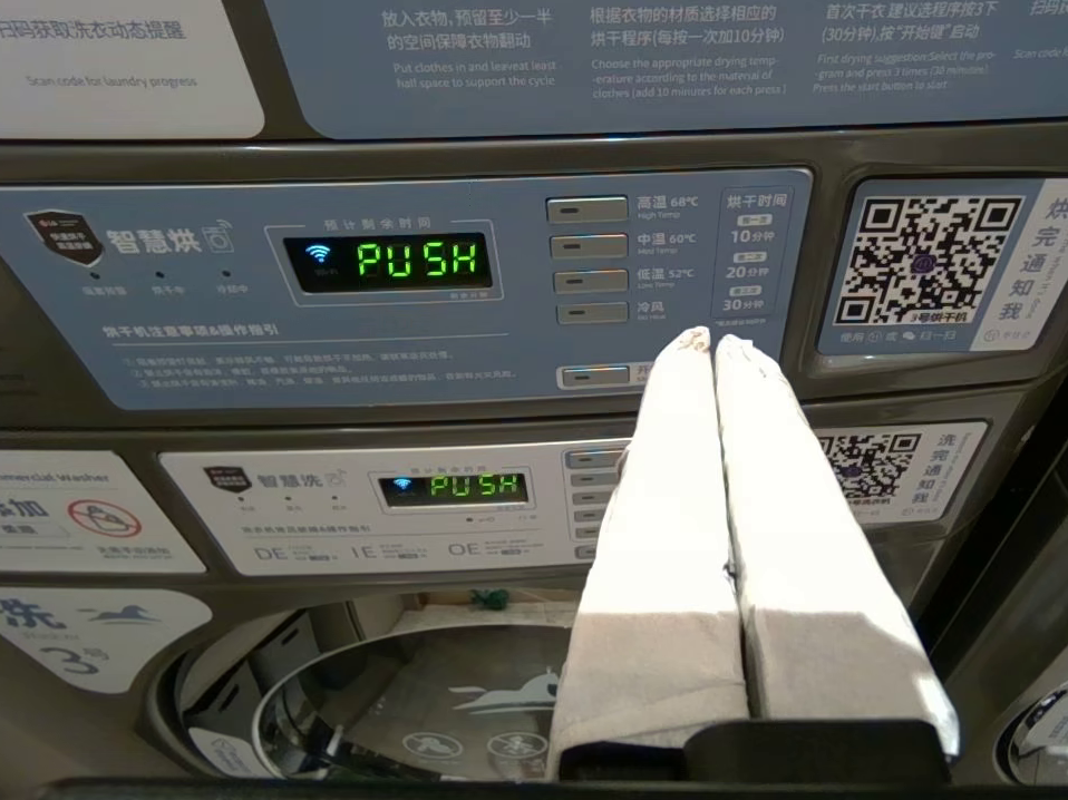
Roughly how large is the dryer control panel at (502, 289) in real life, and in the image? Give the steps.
Real size ≈ 27.9 cm
Opposite edges: (35, 299), (791, 283)
Apparent size = sqrt((791 - 35)^2 + (299 - 283)^2) = 756 px
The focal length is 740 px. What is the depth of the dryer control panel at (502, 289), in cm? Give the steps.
Distance = focal length * real size / apparent size = 740 * 27.9 / 756 = 27.3 cm
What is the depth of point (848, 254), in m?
0.283
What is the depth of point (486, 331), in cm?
28.6
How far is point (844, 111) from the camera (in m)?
0.234
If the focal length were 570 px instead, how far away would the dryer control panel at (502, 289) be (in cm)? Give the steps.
Distance = focal length * real size / apparent size = 570 * 27.9 / 756 = 21.0 cm
